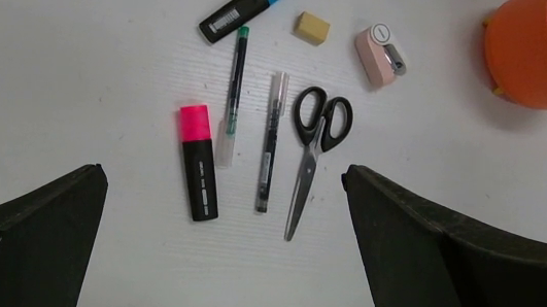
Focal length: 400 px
From which side should air be blown at the orange tub at column 527, row 30 to move it away from the photo's middle, right or left? Answer: left
To list the pink-and-black highlighter at column 195, row 124 ahead of the scissors at column 316, row 138 when naming things across the image from one edge to the other, which edge, right or left, do you begin at? Answer: left
Once the image is turned upside down by a half-turn rotation, is the pink-and-black highlighter at column 195, row 124 on the left or right of the scissors at column 316, row 138? Answer: right
